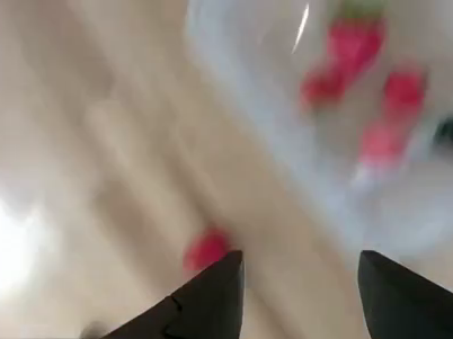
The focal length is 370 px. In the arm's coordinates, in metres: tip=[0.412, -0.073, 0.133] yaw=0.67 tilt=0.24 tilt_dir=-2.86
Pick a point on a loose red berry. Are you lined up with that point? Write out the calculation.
Loose red berry: pixel (207, 248)
Where the gripper would land: (339, 181)
Error right in the picture ~ -0.092 m
Error up in the picture ~ -0.051 m
Picture right, in the arm's axes = (cos(yaw), sin(yaw)) = (cos(0.67), sin(0.67)) = (0.784, 0.621)
Picture up, in the arm's axes = (-sin(yaw), cos(yaw)) = (-0.621, 0.784)
Move = error right * picture right + error up * picture up = -0.092 * (0.784, 0.621) + (-0.051) * (-0.621, 0.784) = (-0.040, -0.097) m
Target = tip + move = (0.412, -0.073) + (-0.040, -0.097) = (0.372, -0.170) m
Length of the move = sqrt((-0.040)**2 + (-0.097)**2) = 0.105 m
Lined up (within 0.02 m)? 0.105 >= 0.02, so no
